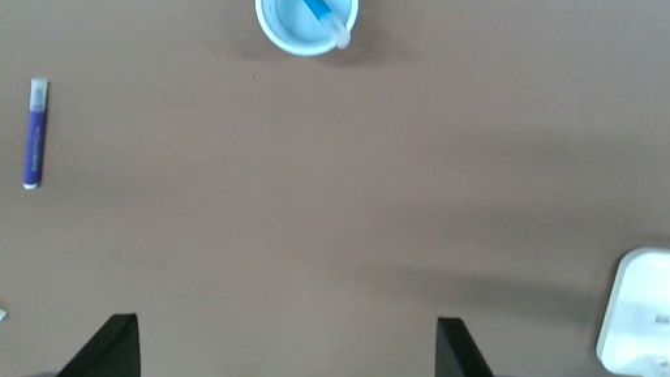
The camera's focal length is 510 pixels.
### Does the robot need to move its hand up or down, as its camera sees things, to point at the marker seen at [314, 3]?
up

### remaining TCP advance to the marker seen at [314, 3], in centimeters?
approx. 33.7 centimetres

### The marker seen at [314, 3] sideways from the fingers: how far, in centimeters?
right: 0.3 centimetres

